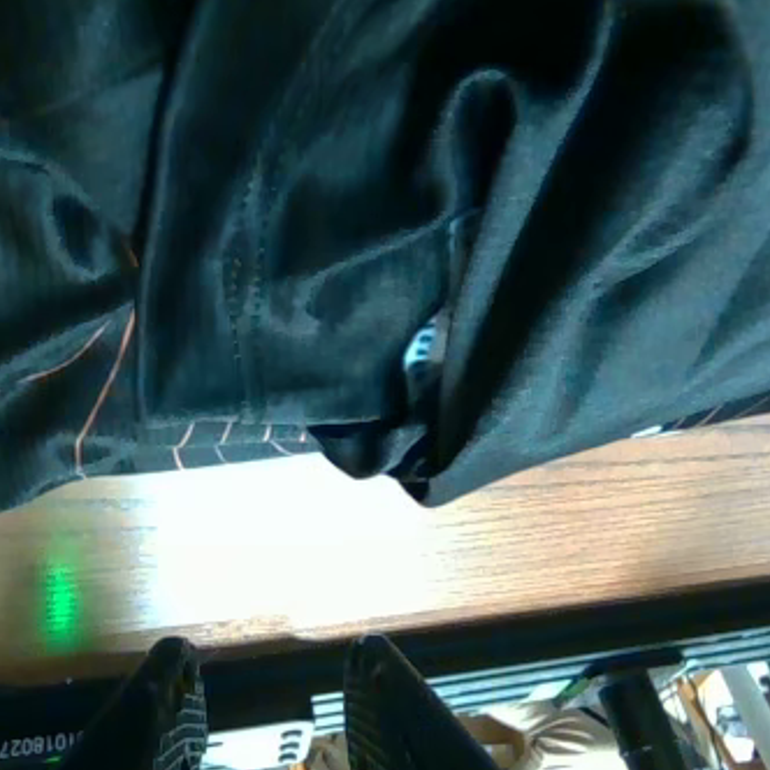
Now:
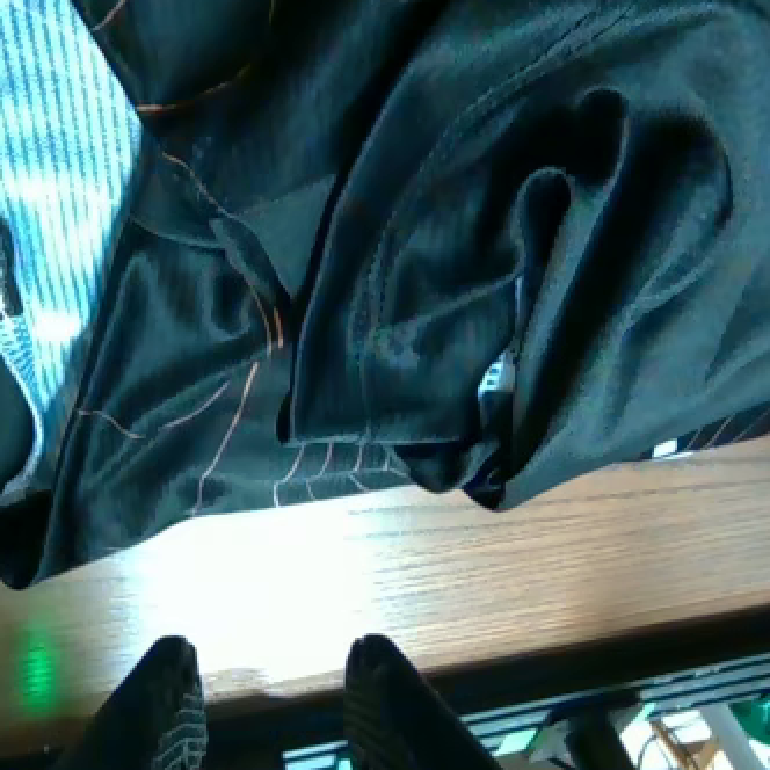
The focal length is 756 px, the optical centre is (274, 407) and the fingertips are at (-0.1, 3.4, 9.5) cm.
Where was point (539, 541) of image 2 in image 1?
[605, 501]
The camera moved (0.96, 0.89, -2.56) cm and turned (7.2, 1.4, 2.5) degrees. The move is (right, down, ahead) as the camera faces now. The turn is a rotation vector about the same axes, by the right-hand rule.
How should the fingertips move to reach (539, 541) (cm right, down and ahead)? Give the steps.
Match in image 1: (605, 501)
Lens distortion: small
Without the rotation = (605, 501) rotated by (-7.2, -1.4, -2.5) degrees = (596, 583)
Parallax in x = 596 - 539 = 57 px
Pixels from centre = 596 - 274 = 322 px
Depth = (focal length * move right - pixels from centre * move ahead) / parallax = (756 * 0.96 - 322 * (-2.56)) / 57 = (725.76 - (-824.32)) / 57 = 1550.08 / 57 = 27.2 cm
Right of the camera = (x - centre x) * depth / focal length = (539 - 274) * 27.2 / 756 = 9.5 cm
Down from the camera = (y - centre y) * depth / focal length = (541 - 407) * 27.2 / 756 = 4.8 cm
Offset = (right, down, depth) - fingertips = (9.5, 4.8, 27.2) - (-0.1, 3.4, 9.5) = (9.6, 1.4, 17.7) cm
Between the fingers? no
